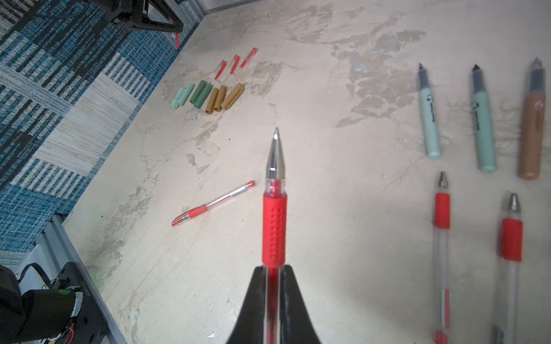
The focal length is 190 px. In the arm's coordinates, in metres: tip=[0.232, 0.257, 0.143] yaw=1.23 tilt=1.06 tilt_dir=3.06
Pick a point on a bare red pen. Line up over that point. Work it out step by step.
Bare red pen: at (274, 214)
Where the gripper would land: (323, 285)
Error right in the picture ≈ 0.014 m (as if seen from straight overhead; perspective puts the point's pixel left of the landing spot)
Error up in the picture ≈ 0.022 m
Picture right, in the arm's axes = (cos(yaw), sin(yaw)) = (cos(1.23), sin(1.23)) = (0.334, 0.942)
Picture up, in the arm's axes = (-sin(yaw), cos(yaw)) = (-0.942, 0.334)
Move = error right * picture right + error up * picture up = 0.014 * (0.334, 0.942) + 0.022 * (-0.942, 0.334) = (-0.016, 0.021) m
New position = tip + move = (0.232, 0.257) + (-0.016, 0.021) = (0.216, 0.278) m
Distance to move = sqrt((-0.016)^2 + 0.021^2) = 0.026 m
Lined up before moving (within 0.02 m)? 0.026 >= 0.02, so no
